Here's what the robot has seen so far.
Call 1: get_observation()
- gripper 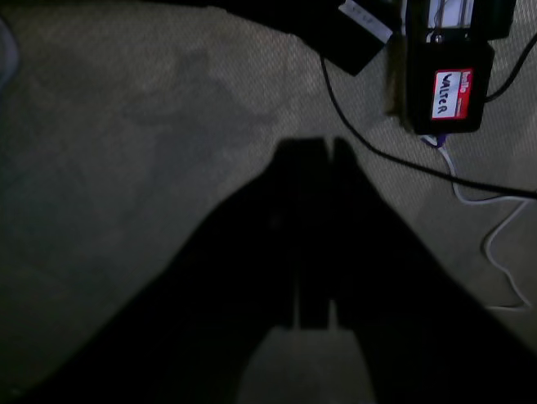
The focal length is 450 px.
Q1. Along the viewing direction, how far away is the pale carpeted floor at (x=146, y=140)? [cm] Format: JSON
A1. {"estimate_cm": 75.9}

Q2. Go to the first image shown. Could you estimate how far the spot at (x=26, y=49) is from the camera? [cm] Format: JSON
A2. {"estimate_cm": 68.4}

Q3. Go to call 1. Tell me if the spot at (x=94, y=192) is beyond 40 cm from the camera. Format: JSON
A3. {"estimate": true}

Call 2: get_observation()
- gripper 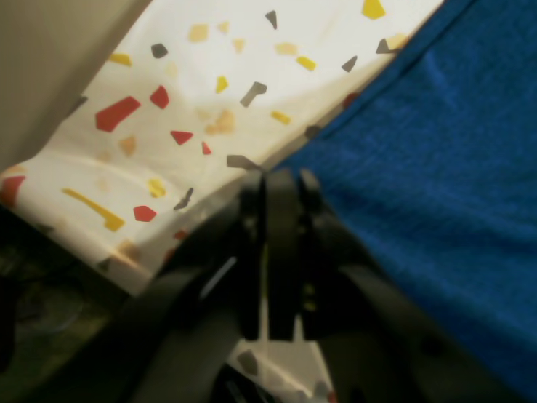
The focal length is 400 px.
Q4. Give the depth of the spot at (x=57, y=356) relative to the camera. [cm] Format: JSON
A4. {"estimate_cm": 92.7}

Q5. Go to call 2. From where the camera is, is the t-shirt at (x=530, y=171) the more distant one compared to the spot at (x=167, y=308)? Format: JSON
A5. {"estimate": true}

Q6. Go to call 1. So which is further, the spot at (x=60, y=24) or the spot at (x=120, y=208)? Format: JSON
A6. {"estimate": "spot at (x=120, y=208)"}

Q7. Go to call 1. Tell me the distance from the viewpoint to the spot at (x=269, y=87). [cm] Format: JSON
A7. {"estimate_cm": 68.5}

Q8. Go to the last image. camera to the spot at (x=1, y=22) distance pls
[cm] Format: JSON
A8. {"estimate_cm": 20.2}

